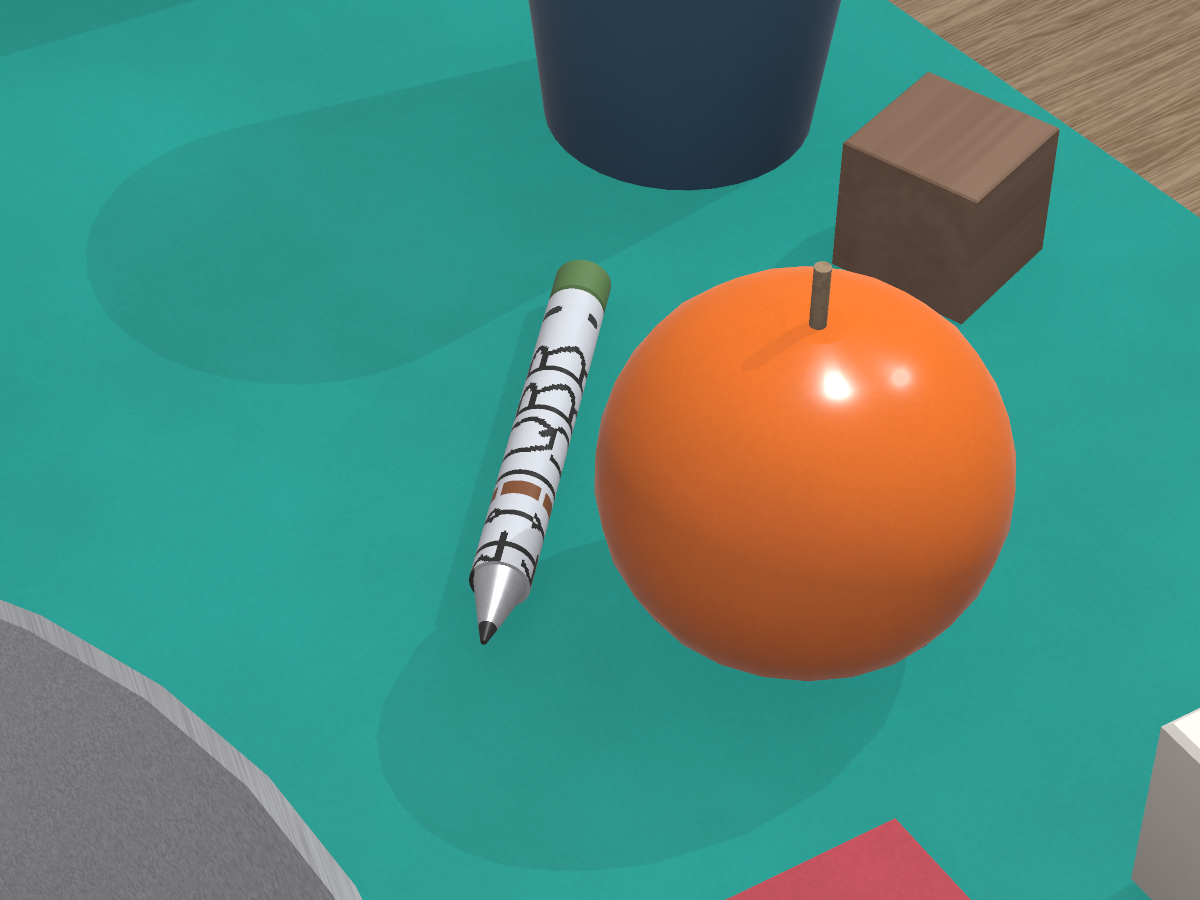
camera to the pen near x=538, y=444 distance pls 51.4 centimeters from the camera.
Between the cube near x=944, y=195 and the pen near x=538, y=444, how far is it? About 8.0 centimeters, straight-line.
Depth reading at the point at x=991, y=236? Roughly 54.7 centimeters from the viewpoint.
Is the cube near x=944, y=195 in excess of 100 centimeters from the lens? Yes or no? No.
What's the length of the vector from the point at x=991, y=236 to the point at x=130, y=712? Somewhere around 18.7 centimeters.
What's the distance from my viewpoint to the point at x=965, y=131? 55.0 centimeters from the camera.
I need to know which is nearer the camera, the point at x=931, y=651 or the point at x=130, y=712. The point at x=130, y=712.
